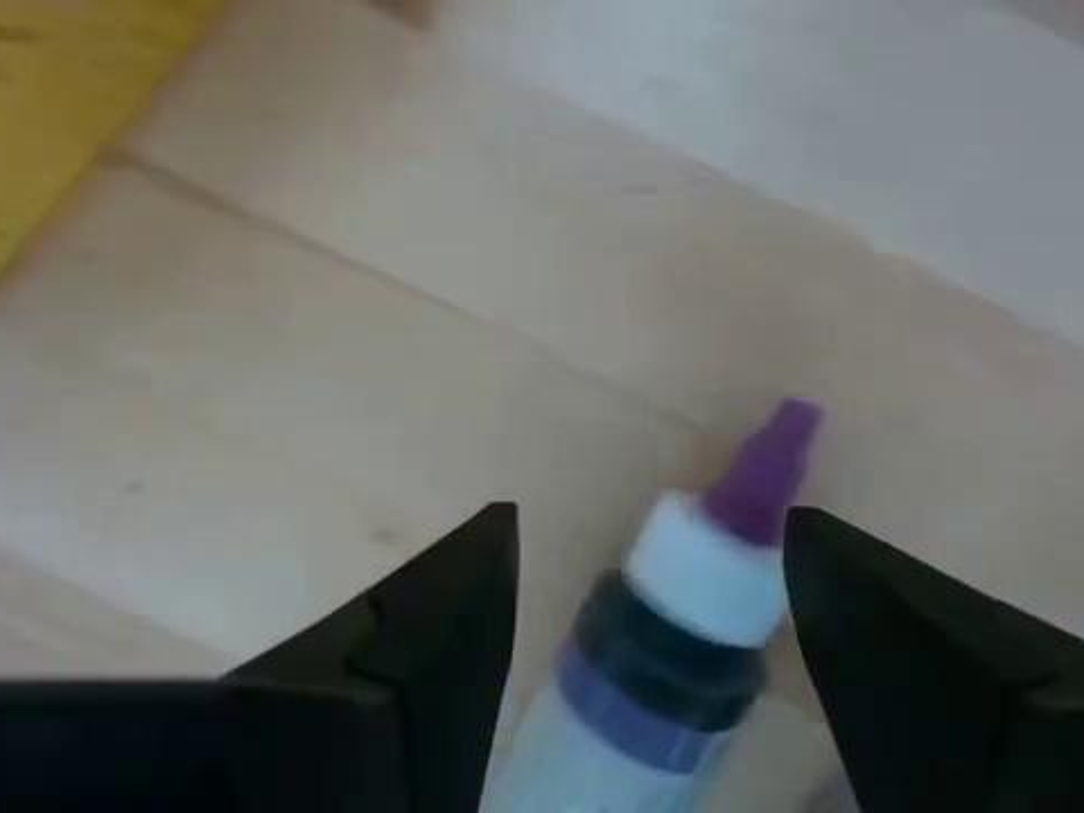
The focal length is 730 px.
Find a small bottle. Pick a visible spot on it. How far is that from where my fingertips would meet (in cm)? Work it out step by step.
Where the fingertips would meet: pixel (656, 533), depth ~ 10.9 cm
Small bottle: pixel (633, 719), depth ~ 11.7 cm
Forward = object depth - fingertip depth = 11.7 - 10.9 = 0.8 cm
Right of the fingertips ~ -0.3 cm
Down from the fingertips ~ 3.1 cm
Straight-line distance = sqrt(forward**2 + right**2 + down**2) = sqrt(0.8**2 + (-0.3)**2 + 3.1**2) = 3.2 cm
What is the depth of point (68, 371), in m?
0.16
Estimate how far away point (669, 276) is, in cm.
13.9
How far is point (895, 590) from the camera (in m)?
0.08
